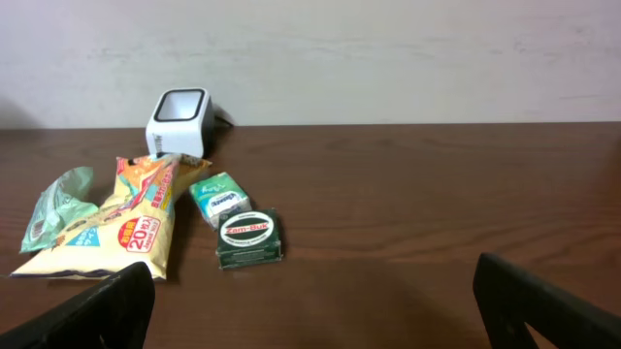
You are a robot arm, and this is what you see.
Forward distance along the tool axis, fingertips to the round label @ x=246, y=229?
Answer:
Approx. 20.0 cm
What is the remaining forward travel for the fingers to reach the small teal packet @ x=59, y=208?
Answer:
Approx. 22.3 cm
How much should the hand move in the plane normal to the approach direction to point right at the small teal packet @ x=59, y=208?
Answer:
Left 27.6 cm and down 10.8 cm
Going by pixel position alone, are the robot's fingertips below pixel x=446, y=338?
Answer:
No
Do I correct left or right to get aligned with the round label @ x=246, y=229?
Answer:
Left
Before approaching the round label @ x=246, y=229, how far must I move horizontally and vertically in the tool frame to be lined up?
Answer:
Left 6.4 cm and down 11.7 cm
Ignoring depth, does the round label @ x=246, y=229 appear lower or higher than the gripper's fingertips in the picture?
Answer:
Higher
